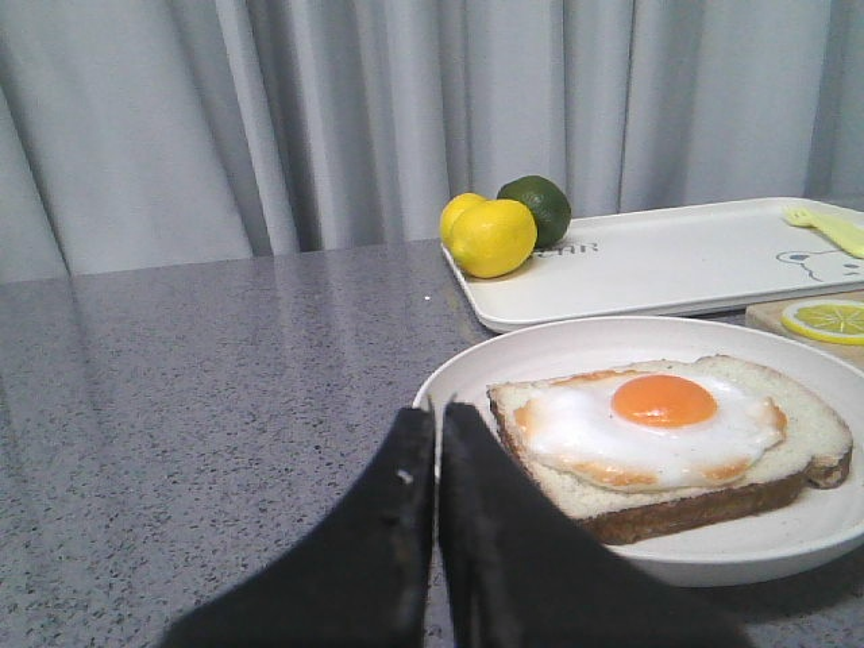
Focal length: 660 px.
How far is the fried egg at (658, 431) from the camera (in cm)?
25.9
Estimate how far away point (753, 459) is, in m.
0.248
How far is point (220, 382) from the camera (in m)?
0.412
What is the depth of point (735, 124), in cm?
76.2
